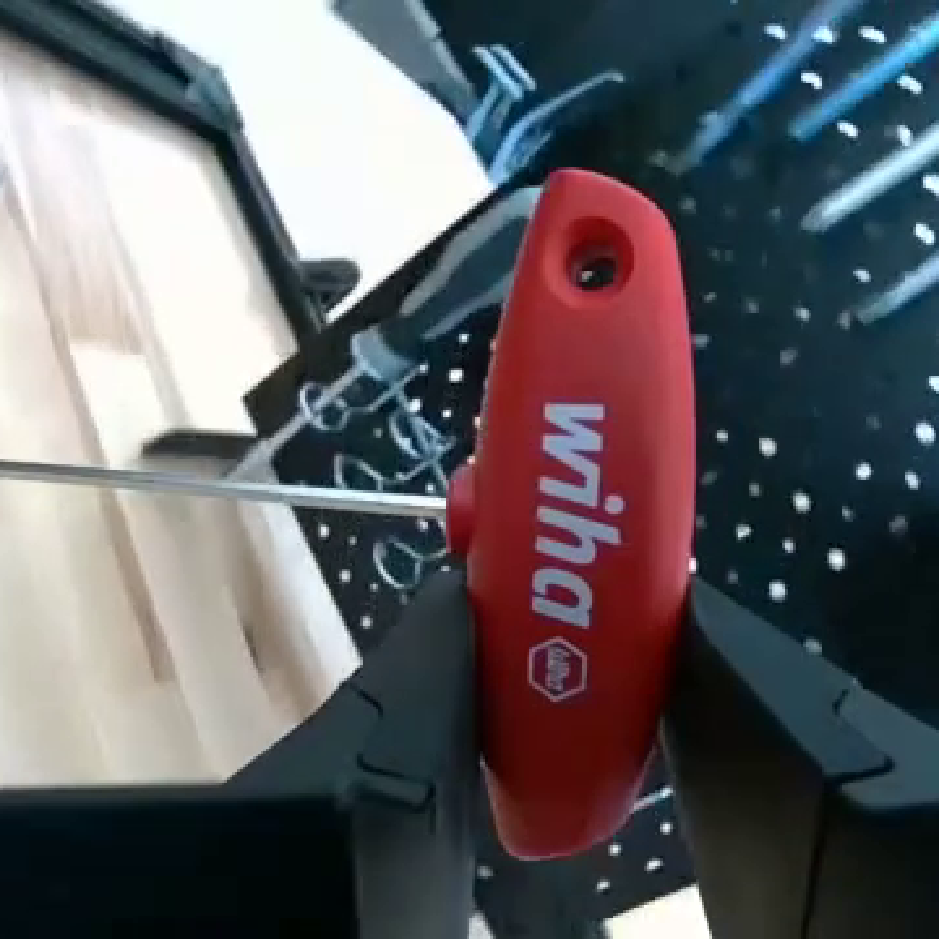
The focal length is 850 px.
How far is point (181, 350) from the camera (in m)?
0.470
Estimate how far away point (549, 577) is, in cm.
9.2
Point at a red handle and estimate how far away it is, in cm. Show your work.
Location: (572, 499)
Edge pixels: (572, 170), (572, 851)
Size in pixels = 851 - 170 = 681 px
True size ≈ 7.8 cm
Depth = focal length × true size / size in pixels = 850 × 7.8 / 681 = 9.7 cm
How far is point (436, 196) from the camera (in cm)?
104.7
